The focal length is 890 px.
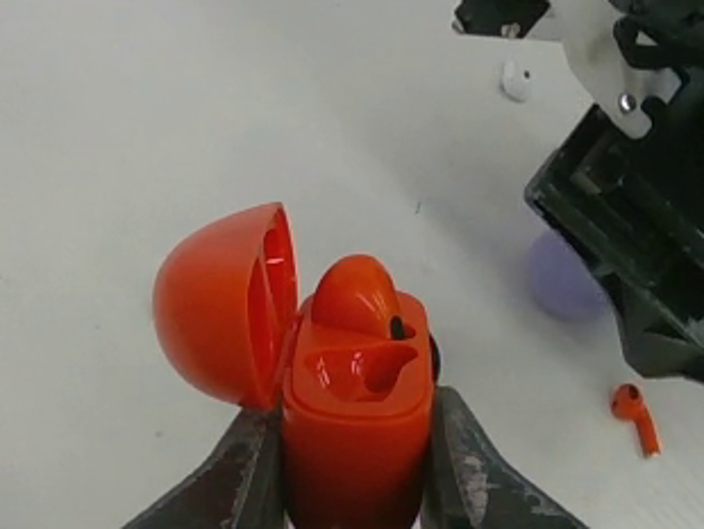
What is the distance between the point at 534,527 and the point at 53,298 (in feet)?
1.070

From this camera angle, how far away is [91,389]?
0.356 meters

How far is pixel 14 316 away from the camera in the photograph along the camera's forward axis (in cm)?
37.2

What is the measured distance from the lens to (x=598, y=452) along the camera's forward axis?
1.182 ft

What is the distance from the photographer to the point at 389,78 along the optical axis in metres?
0.485

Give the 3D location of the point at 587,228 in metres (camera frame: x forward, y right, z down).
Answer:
(0.271, 0.072, -0.011)

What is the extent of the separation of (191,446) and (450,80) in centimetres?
25.2

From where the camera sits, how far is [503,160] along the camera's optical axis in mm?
455

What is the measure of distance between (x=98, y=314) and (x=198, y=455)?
0.259 feet

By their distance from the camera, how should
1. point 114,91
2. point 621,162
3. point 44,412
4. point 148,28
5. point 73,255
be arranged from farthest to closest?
point 148,28 → point 114,91 → point 73,255 → point 44,412 → point 621,162

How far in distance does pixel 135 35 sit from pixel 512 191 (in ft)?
0.722

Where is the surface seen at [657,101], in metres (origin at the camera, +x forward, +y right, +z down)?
(0.262, 0.090, -0.048)

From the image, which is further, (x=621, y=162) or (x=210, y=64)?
(x=210, y=64)

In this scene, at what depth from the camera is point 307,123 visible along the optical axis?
457 millimetres

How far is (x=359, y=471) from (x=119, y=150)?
351mm

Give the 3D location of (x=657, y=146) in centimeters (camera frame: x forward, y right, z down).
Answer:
(25.9, 8.9, -3.5)

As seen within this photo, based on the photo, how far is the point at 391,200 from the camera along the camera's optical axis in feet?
1.415

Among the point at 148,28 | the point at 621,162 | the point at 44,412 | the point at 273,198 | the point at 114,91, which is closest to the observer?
the point at 621,162

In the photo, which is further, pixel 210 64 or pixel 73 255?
pixel 210 64

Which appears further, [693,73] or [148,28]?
[148,28]

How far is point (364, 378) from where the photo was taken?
0.394 ft

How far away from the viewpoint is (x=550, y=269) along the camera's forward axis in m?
0.395
